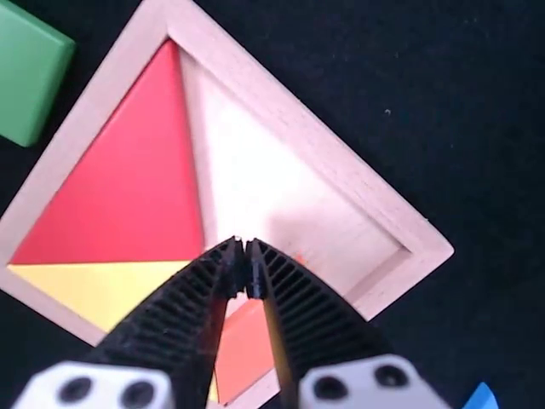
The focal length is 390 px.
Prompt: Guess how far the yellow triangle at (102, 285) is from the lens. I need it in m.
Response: Somewhere near 0.142 m.

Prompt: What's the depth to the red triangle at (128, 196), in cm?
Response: Close to 12.3 cm.

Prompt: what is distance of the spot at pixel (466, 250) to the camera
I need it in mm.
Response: Maybe 138 mm.

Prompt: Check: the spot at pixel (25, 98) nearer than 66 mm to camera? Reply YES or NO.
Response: NO

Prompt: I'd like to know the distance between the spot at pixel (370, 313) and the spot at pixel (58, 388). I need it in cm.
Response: About 10.5 cm apart.

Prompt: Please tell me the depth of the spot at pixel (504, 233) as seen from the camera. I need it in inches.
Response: Around 5.3 in.

